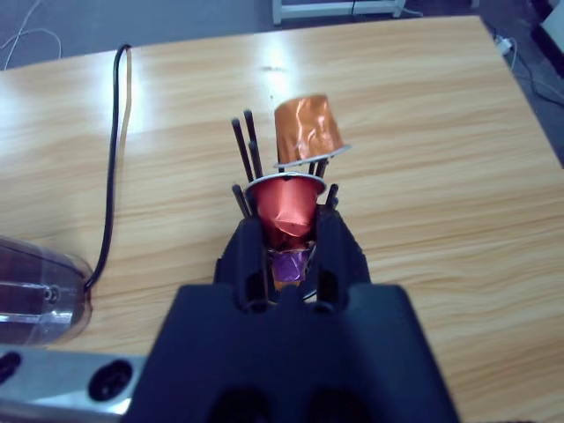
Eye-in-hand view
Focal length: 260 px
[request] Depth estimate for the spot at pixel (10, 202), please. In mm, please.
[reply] About 315 mm.
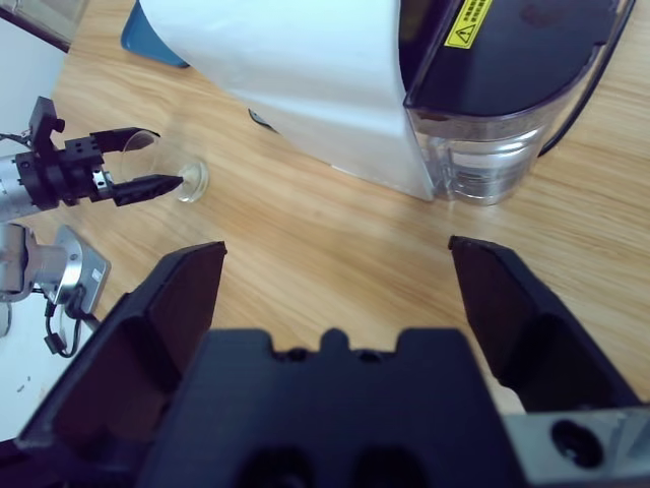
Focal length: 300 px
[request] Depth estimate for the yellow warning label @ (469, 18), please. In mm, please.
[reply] About 141 mm.
